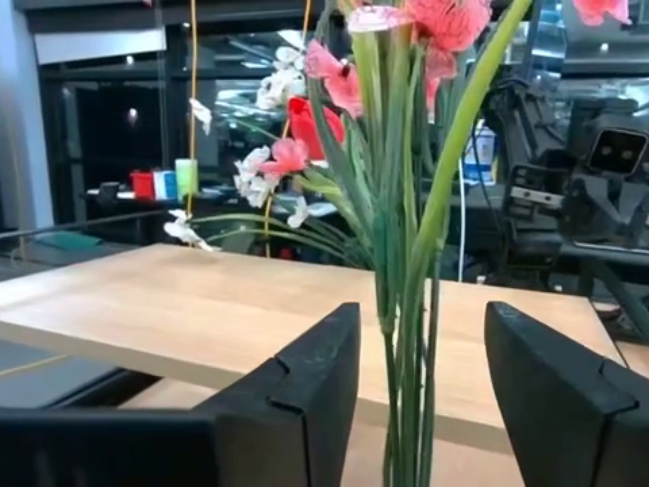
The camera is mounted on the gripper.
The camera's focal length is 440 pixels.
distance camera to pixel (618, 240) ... 36 cm.
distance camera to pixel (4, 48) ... 395 cm.
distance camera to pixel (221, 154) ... 403 cm.
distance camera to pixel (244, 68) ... 385 cm.
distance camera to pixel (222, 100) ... 397 cm.
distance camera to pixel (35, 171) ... 425 cm.
